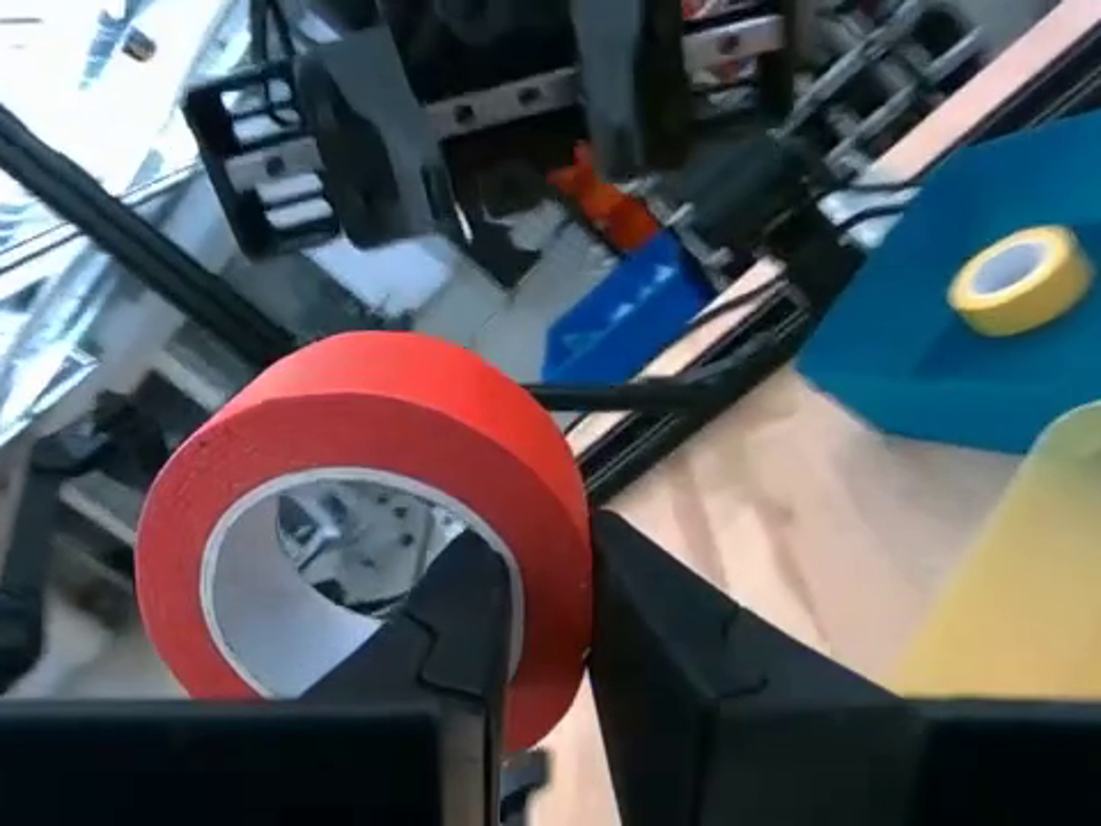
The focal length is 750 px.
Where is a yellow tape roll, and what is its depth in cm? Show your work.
Pixel: (1019, 271)
Endpoints: (997, 241), (1042, 323)
Size in the image = sqrt((1042 - 997)^2 + (323 - 241)^2) = 94 px
Physical size ≈ 5.5 cm
Depth = focal length * physical size / size in the image = 750 * 5.5 / 94 = 43.9 cm
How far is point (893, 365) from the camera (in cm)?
47.0
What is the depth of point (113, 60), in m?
4.07
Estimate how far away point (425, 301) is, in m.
4.56
